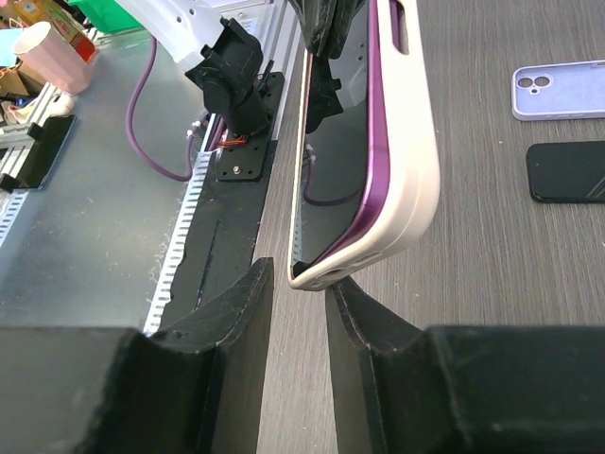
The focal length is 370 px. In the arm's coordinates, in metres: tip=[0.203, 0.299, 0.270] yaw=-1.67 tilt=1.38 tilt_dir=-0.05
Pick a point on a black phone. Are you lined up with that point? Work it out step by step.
Black phone: at (565, 172)
Going straight down, the gripper lands at: (367, 363)
Offset right in the picture ~ 0.222 m
Offset up in the picture ~ 0.178 m
Picture right, in the arm's axes = (cos(yaw), sin(yaw)) = (cos(-1.67), sin(-1.67)) = (-0.099, -0.995)
Picture up, in the arm's axes = (-sin(yaw), cos(yaw)) = (0.995, -0.099)
Move = offset right * picture right + offset up * picture up = 0.222 * (-0.099, -0.995) + 0.178 * (0.995, -0.099) = (0.155, -0.239) m
Target = tip + move = (0.203, 0.299) + (0.155, -0.239) = (0.358, 0.060) m
Distance to move = sqrt(0.155**2 + (-0.239)**2) = 0.285 m
Lined up (within 0.02 m)? 0.285 >= 0.02, so no
